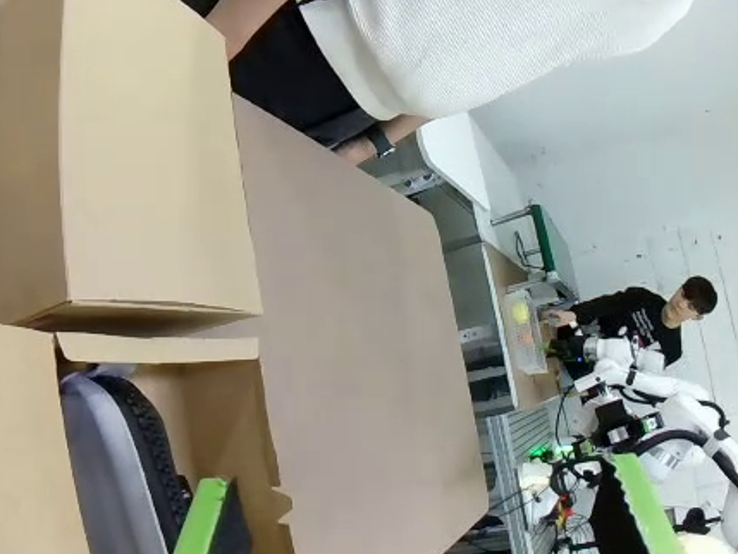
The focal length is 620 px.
Question: I want to know how far the closed box near x=116, y=160 is from the camera. (in centimeters) Digits only.
Answer: 34.6

Question: I want to know how far the pouch near x=123, y=479 is from the camera. (in centimeters) Digits only.
Answer: 30.1

Question: I want to know how far point x=331, y=26 is from the camera. (in centimeters) Digits only.
Answer: 70.1

Question: I want to know how far point x=97, y=26 is from the camera. (in centimeters) Digits only.
Answer: 34.8

Question: I want to know how far point x=264, y=443 is from the camera. (in centimeters) Digits only.
Answer: 43.8

Question: I want to know how far point x=673, y=234 is from the camera. (in centimeters) Digits only.
Answer: 323.1

